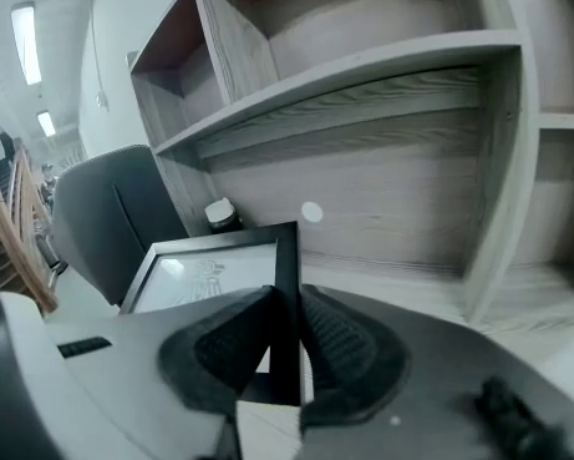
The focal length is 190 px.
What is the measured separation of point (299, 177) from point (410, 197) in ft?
0.677

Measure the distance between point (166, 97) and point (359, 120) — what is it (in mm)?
475

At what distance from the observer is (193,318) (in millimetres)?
73

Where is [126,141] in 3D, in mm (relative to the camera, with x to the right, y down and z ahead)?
(-671, -335, 577)

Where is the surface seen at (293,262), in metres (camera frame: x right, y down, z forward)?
(0.004, 0.022, 0.128)

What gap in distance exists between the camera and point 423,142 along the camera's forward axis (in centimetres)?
21.4

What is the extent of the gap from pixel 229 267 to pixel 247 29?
0.332 metres

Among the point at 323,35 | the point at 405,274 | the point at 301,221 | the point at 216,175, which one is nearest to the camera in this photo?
the point at 323,35

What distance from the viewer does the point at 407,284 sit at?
1.011 feet

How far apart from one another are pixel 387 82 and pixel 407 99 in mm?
35

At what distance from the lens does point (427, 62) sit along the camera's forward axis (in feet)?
0.369

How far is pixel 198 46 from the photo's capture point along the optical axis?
27.8 centimetres

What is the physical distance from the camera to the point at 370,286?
1.102 feet

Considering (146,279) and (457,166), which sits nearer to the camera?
(146,279)

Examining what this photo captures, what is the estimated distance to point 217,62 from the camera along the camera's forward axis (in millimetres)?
167

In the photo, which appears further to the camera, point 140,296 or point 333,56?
point 333,56

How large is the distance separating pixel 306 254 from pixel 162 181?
49.6cm

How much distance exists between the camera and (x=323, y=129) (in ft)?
0.910

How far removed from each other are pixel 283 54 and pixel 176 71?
1.128 ft

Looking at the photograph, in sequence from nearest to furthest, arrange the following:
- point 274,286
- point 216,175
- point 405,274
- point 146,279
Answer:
1. point 274,286
2. point 146,279
3. point 405,274
4. point 216,175

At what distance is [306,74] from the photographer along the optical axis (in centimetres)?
13.4

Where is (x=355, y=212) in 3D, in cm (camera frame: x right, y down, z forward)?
(12.9, -3.0, 34.2)

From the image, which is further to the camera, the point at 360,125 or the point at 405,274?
the point at 405,274
